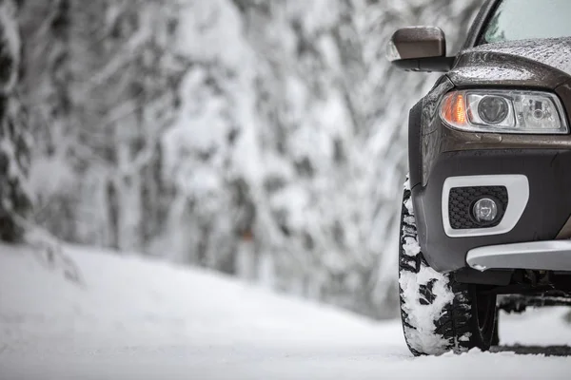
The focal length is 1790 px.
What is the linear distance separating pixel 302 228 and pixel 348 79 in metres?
4.27

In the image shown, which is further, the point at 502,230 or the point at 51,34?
the point at 51,34

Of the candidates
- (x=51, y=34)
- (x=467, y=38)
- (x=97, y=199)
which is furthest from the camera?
(x=97, y=199)

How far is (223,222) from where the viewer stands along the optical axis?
95.7 feet

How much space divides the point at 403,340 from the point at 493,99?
8711 mm

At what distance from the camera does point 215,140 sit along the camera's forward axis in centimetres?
2942

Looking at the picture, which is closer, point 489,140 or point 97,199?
point 489,140

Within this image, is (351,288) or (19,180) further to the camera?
(351,288)

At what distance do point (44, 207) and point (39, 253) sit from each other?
391 inches

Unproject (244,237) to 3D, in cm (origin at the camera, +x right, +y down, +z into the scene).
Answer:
(-70, 81, 3030)

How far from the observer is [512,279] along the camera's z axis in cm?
679

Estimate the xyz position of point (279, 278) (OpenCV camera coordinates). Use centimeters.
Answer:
(-11, 160, 3222)

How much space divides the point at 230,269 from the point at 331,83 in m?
5.19

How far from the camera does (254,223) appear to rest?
30.1m

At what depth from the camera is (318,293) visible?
109ft

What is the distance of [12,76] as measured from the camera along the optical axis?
17.4 metres

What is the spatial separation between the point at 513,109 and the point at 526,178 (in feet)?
1.25

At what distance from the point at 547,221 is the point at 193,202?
23394mm

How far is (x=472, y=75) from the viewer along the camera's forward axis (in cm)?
642

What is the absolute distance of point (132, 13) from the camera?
29.0 meters

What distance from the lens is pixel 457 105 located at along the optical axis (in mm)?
6309

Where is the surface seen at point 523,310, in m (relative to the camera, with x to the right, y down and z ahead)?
(1.26, 0.64, 9.46)

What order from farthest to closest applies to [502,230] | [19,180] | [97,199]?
[97,199], [19,180], [502,230]
